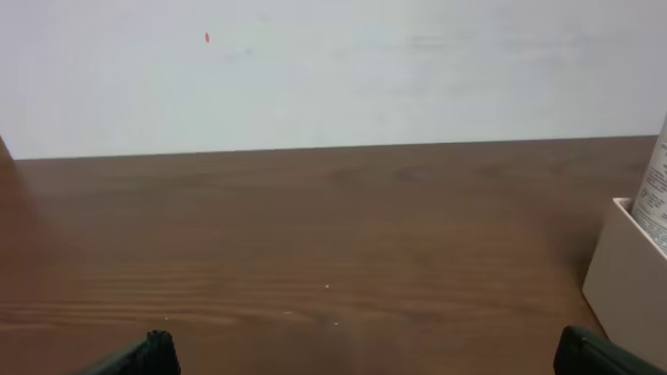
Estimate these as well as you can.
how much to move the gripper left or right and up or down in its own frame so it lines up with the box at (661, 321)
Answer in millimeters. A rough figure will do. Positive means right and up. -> +178, -89
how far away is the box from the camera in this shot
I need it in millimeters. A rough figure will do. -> 230
